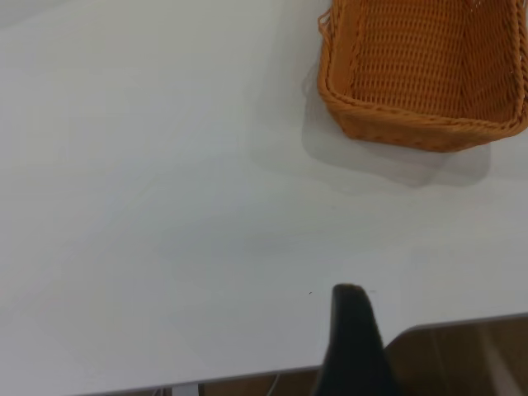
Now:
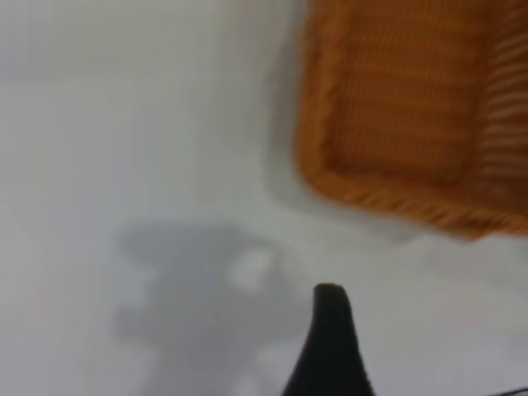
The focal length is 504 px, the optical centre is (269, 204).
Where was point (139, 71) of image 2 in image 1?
[218, 73]
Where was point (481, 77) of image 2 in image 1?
[468, 68]
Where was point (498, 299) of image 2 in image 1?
[507, 234]
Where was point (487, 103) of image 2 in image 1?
[473, 80]
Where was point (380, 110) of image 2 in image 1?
[392, 91]
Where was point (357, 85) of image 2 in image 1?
[373, 76]
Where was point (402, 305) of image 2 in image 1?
[420, 234]
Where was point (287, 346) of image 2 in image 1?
[321, 259]
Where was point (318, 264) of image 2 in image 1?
[347, 199]
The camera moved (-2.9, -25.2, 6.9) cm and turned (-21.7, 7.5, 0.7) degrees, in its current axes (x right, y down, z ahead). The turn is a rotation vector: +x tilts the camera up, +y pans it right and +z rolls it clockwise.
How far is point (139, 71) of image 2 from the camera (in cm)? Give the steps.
Same point in image 1: (218, 73)
Lens distortion: small
Without the rotation = (218, 73) rotated by (21.7, -7.5, -0.7) degrees = (128, -172)
Shift in y = -172 - 71 = -243 px
Pixels from centre = -172 - 204 = -376 px
Depth = (focal length · move down - pixels from centre · move ahead) / shift = (504 · (-25.2) - (-376) · 6.9) / (-243) = (-12700.8 - (-2594.4)) / (-243) = -10106.4 / (-243) = 41.6 cm
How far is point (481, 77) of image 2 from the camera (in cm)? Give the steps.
Same point in image 1: (468, 68)
Lens distortion: small
Without the rotation = (468, 68) rotated by (21.7, -7.5, -0.7) degrees = (423, -162)
Shift in y = -162 - 77 = -239 px
Pixels from centre = -162 - 204 = -366 px
Depth = (focal length · move down - pixels from centre · move ahead) / shift = (504 · (-25.2) - (-366) · 6.9) / (-239) = (-12700.8 - (-2525.4)) / (-239) = -10175.4 / (-239) = 42.6 cm
